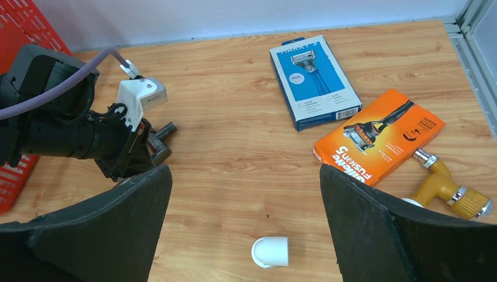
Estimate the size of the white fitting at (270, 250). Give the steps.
Real span ≈ 3.7 cm
Endpoints: (270, 237), (270, 268)
Span in the image = 268 - 237 = 31 px
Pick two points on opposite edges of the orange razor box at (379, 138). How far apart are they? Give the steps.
Real span ≈ 10.2 cm
Endpoints: (359, 112), (400, 164)
Span in the image = √((400 - 359)² + (164 - 112)²) = 66 px
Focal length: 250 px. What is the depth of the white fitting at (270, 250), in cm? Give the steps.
Distance = focal length · real span / span in the image = 250 · 3.7 / 31 = 29.8 cm
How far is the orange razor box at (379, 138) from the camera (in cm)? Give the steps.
Distance = focal length · real span / span in the image = 250 · 10.2 / 66 = 38.6 cm
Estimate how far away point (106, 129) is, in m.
0.332
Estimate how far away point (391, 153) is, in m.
0.370
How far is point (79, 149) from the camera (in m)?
0.308
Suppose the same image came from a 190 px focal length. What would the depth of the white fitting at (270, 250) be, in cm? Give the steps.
Distance = focal length · real span / span in the image = 190 · 3.7 / 31 = 22.7 cm
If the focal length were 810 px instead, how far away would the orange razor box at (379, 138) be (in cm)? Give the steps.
Distance = focal length · real span / span in the image = 810 · 10.2 / 66 = 125.2 cm
